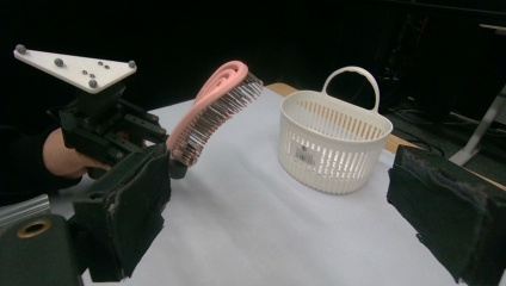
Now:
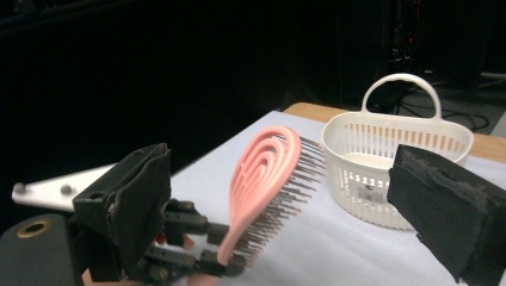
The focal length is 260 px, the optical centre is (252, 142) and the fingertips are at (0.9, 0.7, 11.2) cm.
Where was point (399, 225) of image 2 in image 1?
[320, 187]
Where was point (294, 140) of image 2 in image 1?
[241, 67]
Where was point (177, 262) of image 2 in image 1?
[132, 149]
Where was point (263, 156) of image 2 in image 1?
[220, 80]
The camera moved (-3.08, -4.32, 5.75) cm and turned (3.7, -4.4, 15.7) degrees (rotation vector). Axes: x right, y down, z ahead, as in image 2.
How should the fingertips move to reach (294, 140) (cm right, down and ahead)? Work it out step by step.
In image 1: (241, 67)
Lens distortion: small
Corrected for the turn = (241, 67) rotated by (-3.7, 4.4, -15.7) degrees = (243, 88)
Shift in y = 88 − 140 = -52 px
Pixels from centre = 88 − 142 = -54 px
Depth = (focal length × move down − pixels from centre × move ahead) ÷ shift = (260 × (-4.32) − (-54) × 5.75) ÷ (-52) = (-1123.2 − (-310.5)) ÷ (-52) = -812.7 ÷ (-52) = 15.6 cm
Right of the camera = (x − centre x) × depth ÷ focal length = (294 − 252) × 15.6 ÷ 260 = 2.5 cm
Down from the camera = (y − centre y) × depth ÷ focal length = (140 − 142) × 15.6 ÷ 260 = -0.1 cm
From the fingertips = (right, down, depth) − fingertips = (2.5, -0.1, 15.6) − (0.9, 0.7, 11.2) = (1.6, -0.8, 4.4) cm
Would closing now pinch that exact spot? no
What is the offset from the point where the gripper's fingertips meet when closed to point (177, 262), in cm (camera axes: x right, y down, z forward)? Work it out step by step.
In image 1: (132, 149)
Lens distortion: small
Corrected for the turn = (132, 149) rotated by (-3.7, 4.4, -15.7) degrees = (163, 194)
Shift in y = 194 − 262 = -68 px
Pixels from centre = 194 − 142 = 52 px
Depth = (focal length × move down − pixels from centre × move ahead) ÷ shift = (260 × (-4.32) − 52 × 5.75) ÷ (-68) = (-1123.2 − 299) ÷ (-68) = -1422.2 ÷ (-68) = 20.9 cm
Right of the camera = (x − centre x) × depth ÷ focal length = (177 − 252) × 20.9 ÷ 260 = -6.0 cm
Down from the camera = (y − centre y) × depth ÷ focal length = (262 − 142) × 20.9 ÷ 260 = 9.6 cm
From the fingertips = (right, down, depth) − fingertips = (-6.0, 9.6, 20.9) − (0.9, 0.7, 11.2) = (-6.9, 8.9, 9.7) cm
Would closing now pinch that exact spot? no
